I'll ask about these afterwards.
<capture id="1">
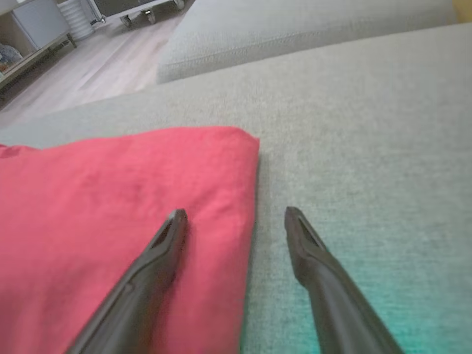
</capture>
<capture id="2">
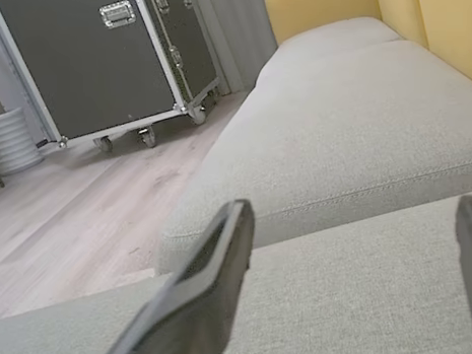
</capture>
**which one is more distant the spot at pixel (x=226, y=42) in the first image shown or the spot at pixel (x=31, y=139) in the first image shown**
spot at pixel (x=226, y=42) in the first image shown

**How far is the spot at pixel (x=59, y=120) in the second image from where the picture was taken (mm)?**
2890

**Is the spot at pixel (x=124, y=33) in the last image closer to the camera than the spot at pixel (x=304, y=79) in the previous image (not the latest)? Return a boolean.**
false

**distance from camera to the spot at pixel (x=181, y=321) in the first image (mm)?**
78

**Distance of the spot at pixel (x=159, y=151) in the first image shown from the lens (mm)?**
130

